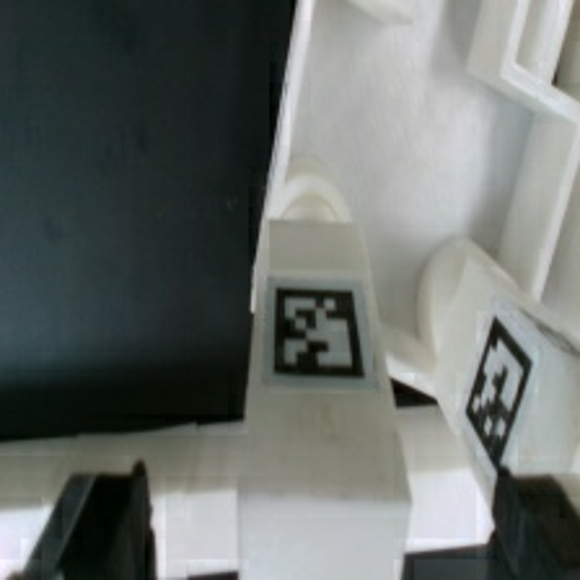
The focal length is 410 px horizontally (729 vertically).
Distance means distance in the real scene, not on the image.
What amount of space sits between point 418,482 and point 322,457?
0.10m

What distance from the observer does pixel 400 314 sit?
17.5cm

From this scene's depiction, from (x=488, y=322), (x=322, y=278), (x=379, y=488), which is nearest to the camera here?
(x=379, y=488)

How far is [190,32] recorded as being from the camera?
0.15 meters

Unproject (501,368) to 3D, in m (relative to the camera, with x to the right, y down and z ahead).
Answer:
(0.058, 0.013, 0.116)

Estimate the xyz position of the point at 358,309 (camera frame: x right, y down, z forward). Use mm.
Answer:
(16, 3, 98)

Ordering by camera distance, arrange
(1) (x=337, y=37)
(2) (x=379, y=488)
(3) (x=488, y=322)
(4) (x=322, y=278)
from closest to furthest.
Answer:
(2) (x=379, y=488), (4) (x=322, y=278), (3) (x=488, y=322), (1) (x=337, y=37)

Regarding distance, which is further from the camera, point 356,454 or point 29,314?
point 29,314

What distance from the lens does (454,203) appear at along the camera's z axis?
0.553 feet

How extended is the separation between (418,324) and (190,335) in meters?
0.10

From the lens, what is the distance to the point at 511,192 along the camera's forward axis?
16.9 cm

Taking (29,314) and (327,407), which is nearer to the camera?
(327,407)

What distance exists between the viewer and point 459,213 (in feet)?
0.56

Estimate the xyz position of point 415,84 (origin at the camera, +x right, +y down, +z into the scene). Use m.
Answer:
(0.047, -0.044, 0.159)

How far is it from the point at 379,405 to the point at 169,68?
0.11 metres

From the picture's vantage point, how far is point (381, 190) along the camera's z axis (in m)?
0.17

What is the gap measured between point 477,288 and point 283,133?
0.227 feet

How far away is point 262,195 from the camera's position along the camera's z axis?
0.542 feet

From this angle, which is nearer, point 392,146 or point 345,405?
point 345,405

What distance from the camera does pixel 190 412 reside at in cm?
17.9

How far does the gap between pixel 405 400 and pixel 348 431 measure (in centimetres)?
11.5

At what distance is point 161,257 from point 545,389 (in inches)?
5.31

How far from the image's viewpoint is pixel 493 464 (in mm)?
112
